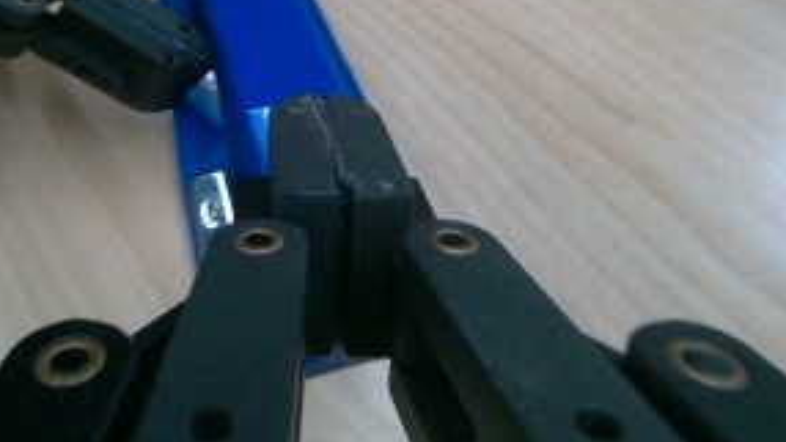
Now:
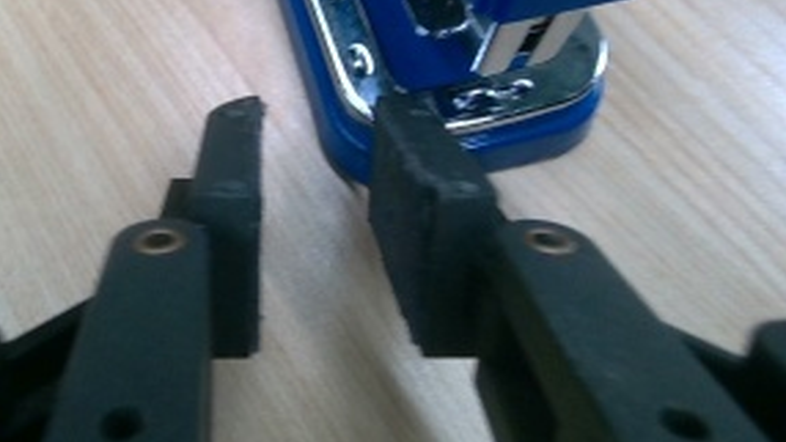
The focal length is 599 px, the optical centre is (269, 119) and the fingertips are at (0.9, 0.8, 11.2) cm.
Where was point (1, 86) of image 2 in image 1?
out of view
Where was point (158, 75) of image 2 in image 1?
[77, 276]
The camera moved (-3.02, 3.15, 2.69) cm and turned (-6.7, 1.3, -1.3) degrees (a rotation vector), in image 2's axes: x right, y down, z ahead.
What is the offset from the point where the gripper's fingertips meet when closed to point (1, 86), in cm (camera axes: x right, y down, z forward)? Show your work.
Match in image 1: out of view, so can't triangulate
Estimated depth ≈ 13.2 cm
Right of the camera = (x − centre x) × depth ÷ focal length = (1 − 269) × 13.2 ÷ 599 = -5.9 cm
Down from the camera = (y − centre y) × depth ÷ focal length = (86 − 119) × 13.2 ÷ 599 = -0.7 cm
From the fingertips = (right, down, depth) − fingertips = (-5.9, -0.7, 13.2) − (0.9, 0.8, 11.2) = (-6.8, -1.5, 2.0) cm
Between the fingers? no
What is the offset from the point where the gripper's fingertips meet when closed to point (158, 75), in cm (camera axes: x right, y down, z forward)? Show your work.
Match in image 1: (77, 276)
Lens distortion: small
With the camera's turn undone = (77, 276) rotated by (6.7, -1.3, 1.3) degrees = (64, 200)
Disparity in y = 200 − 75 = 125 px
Pixels from centre = 200 − 119 = 81 px
Depth = (focal length × move down − pixels from centre × move ahead) ÷ disparity = (599 × 3.15 − 81 × 2.69) ÷ 125 = (1886.85 − 217.89) ÷ 125 = 1668.96 ÷ 125 = 13.4 cm
Right of the camera = (x − centre x) × depth ÷ focal length = (158 − 269) × 13.4 ÷ 599 = -2.5 cm
Down from the camera = (y − centre y) × depth ÷ focal length = (75 − 119) × 13.4 ÷ 599 = -1.0 cm
From the fingertips = (right, down, depth) − fingertips = (-2.5, -1.0, 13.4) − (0.9, 0.8, 11.2) = (-3.4, -1.8, 2.2) cm
Between the fingers? no
